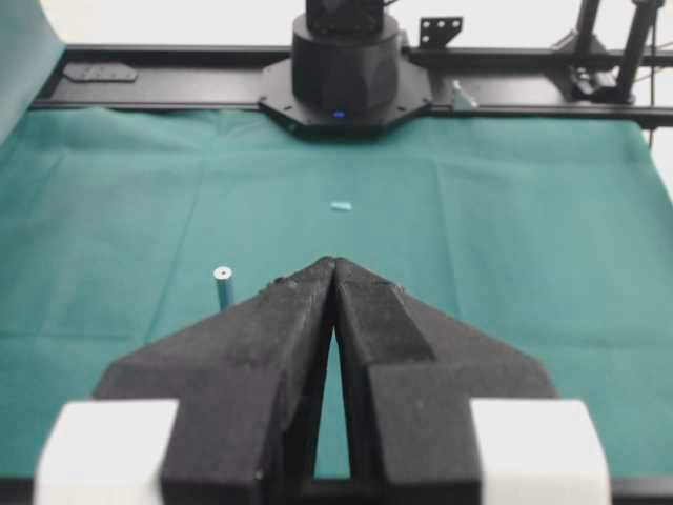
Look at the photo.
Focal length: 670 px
nearer item, the spot at pixel column 516, row 299 vs the spot at pixel column 287, row 352:
the spot at pixel column 287, row 352
black frame rail (x, y):
column 158, row 89
camera-nearest of the spot at pixel column 469, row 31 and the spot at pixel column 661, row 354:
the spot at pixel column 661, row 354
